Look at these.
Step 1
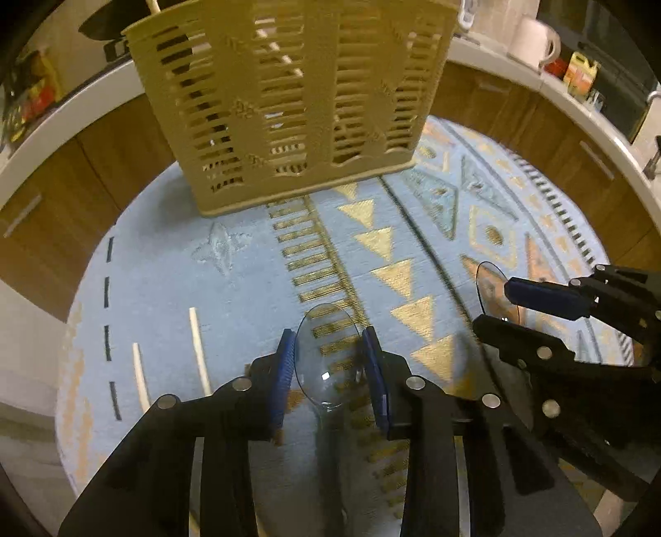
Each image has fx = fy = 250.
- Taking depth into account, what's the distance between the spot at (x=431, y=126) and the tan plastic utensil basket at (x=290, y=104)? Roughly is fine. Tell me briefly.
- ~20 cm
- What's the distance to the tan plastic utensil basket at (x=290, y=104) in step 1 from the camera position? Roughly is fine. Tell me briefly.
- Estimated at 11 cm.
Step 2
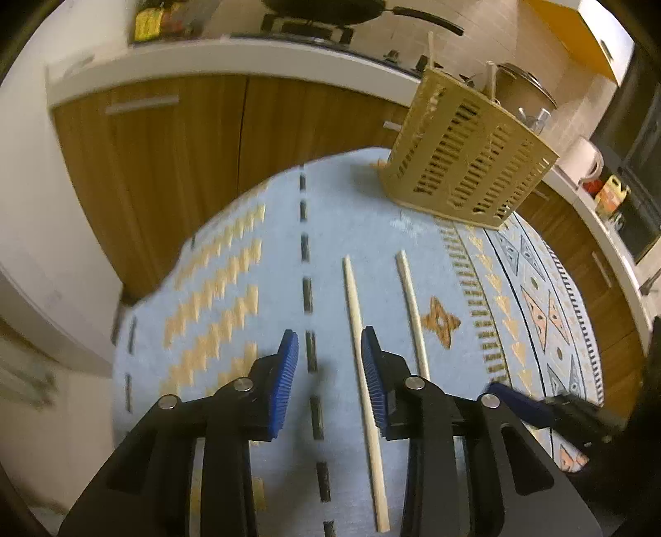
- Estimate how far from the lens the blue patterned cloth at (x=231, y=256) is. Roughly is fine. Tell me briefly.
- Roughly 17 cm from the viewpoint.
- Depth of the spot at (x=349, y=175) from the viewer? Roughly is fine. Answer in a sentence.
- It's 27 cm away.
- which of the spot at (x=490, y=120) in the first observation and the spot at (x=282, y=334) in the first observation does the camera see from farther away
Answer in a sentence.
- That's the spot at (x=490, y=120) in the first observation.
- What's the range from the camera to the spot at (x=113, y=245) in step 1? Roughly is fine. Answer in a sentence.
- It's roughly 16 cm from the lens.
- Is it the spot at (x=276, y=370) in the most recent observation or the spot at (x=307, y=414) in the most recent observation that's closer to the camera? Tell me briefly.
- Closer: the spot at (x=276, y=370) in the most recent observation
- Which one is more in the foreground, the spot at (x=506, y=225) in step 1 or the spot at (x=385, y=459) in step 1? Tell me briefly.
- The spot at (x=385, y=459) in step 1.
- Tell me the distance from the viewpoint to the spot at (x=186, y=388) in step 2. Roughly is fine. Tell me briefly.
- Somewhere near 12 cm.
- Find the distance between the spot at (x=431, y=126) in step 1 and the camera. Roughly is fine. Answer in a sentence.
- It's roughly 24 cm from the lens.
